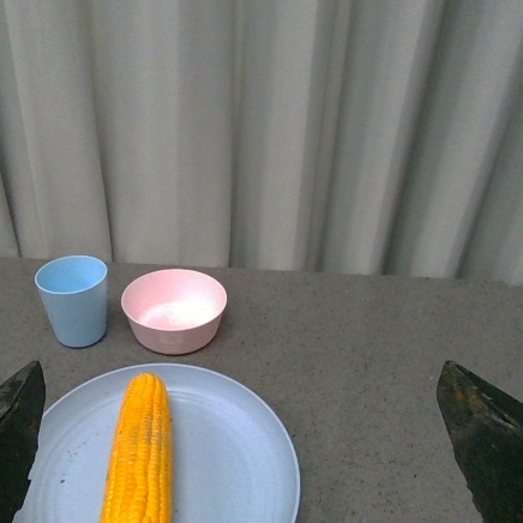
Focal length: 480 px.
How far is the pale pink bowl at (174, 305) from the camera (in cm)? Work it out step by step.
Actual size ≈ 11.1 cm
Edges: (124, 311), (222, 311)
Apparent size = 222 - 124 = 98 px
Depth = focal length · actual size / apparent size = 480 · 11.1 / 98 = 54.4 cm
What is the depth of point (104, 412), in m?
0.441
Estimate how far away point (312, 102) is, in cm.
56.8
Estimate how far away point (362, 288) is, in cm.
63.8
